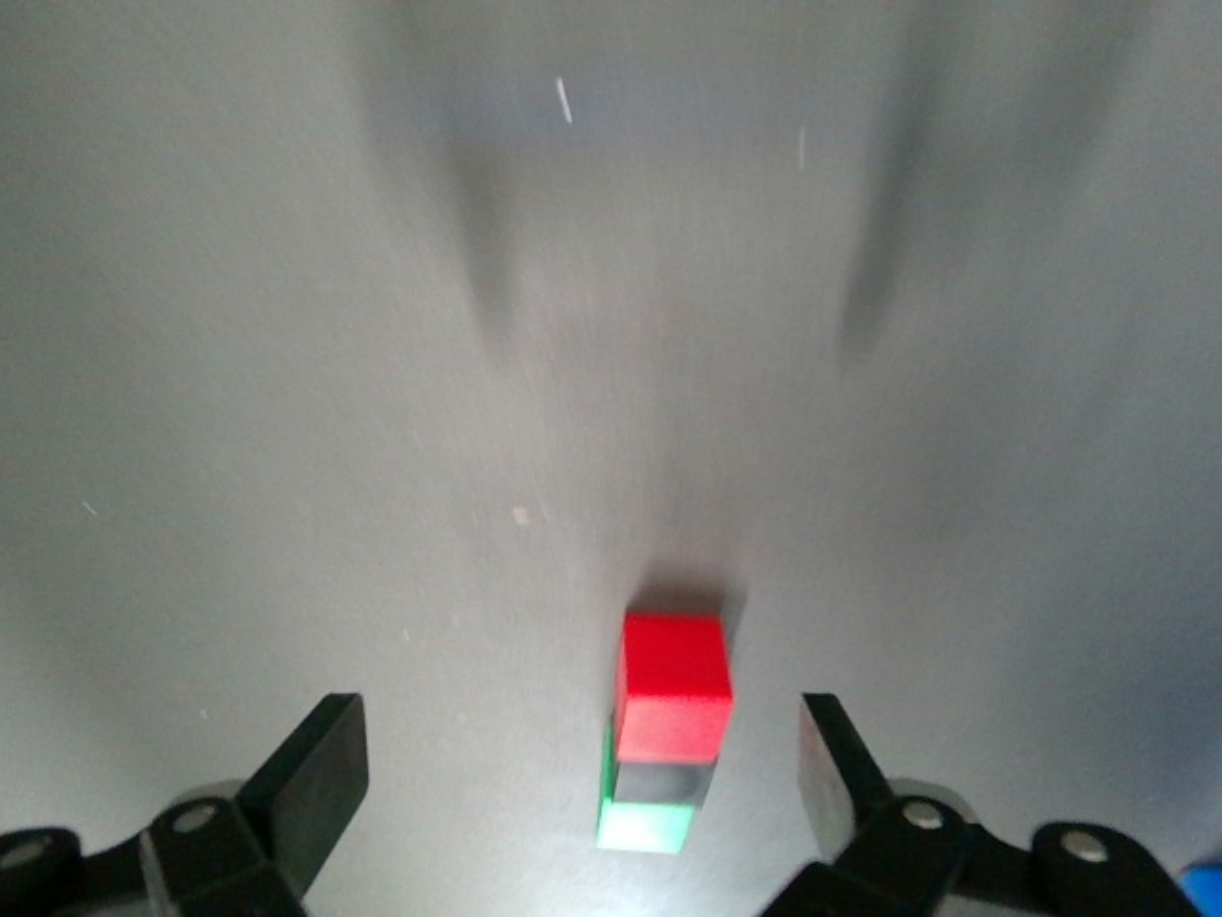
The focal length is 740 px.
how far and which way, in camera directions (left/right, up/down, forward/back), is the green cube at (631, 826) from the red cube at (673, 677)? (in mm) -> 13 mm to the left; 71 mm down; 44 mm forward
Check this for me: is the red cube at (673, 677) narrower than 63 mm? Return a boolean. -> true
